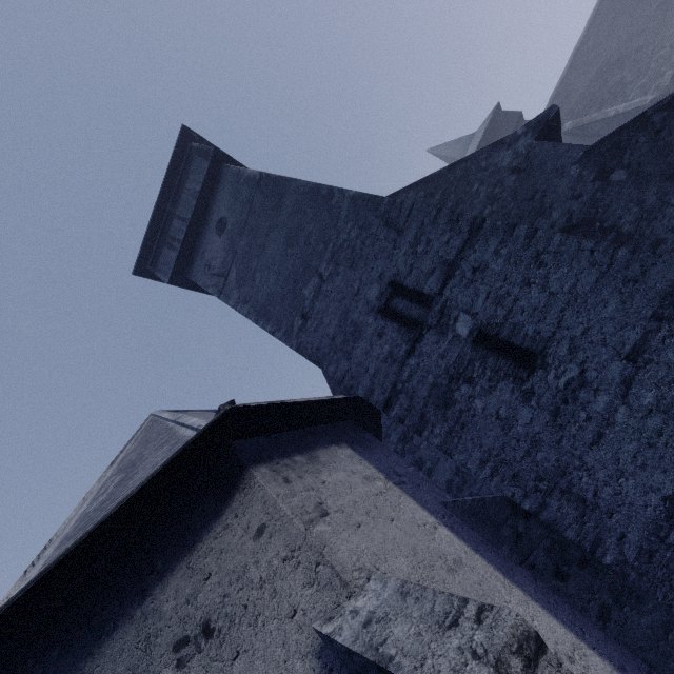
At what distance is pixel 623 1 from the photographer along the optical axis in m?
18.3

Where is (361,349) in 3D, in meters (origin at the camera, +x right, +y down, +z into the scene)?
(0.44, 0.21, 5.95)

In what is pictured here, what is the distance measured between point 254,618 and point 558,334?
4581 millimetres

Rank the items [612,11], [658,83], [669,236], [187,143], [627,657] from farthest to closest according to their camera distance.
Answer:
1. [612,11]
2. [658,83]
3. [187,143]
4. [669,236]
5. [627,657]

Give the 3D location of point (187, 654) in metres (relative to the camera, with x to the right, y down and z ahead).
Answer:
(-1.35, 2.88, 3.06)

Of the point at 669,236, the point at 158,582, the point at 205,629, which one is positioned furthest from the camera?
the point at 669,236

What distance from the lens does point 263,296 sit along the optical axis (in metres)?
7.61

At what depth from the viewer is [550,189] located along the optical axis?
661 cm

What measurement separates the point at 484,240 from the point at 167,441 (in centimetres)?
585

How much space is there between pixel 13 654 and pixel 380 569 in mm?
3735

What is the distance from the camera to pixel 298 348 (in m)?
6.83

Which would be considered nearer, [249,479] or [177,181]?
[249,479]

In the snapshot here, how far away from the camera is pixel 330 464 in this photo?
491 centimetres

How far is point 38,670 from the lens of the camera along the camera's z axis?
321 cm

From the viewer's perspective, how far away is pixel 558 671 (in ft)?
6.81

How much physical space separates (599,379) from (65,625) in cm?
634

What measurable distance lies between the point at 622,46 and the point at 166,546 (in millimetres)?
27532

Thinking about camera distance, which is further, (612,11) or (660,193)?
(612,11)

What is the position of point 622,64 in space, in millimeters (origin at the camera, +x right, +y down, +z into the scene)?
(14397, -13708, 16969)

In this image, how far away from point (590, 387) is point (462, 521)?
2584 millimetres

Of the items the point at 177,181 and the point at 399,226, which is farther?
the point at 177,181

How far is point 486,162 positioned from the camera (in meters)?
7.39

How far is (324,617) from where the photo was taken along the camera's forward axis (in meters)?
3.01
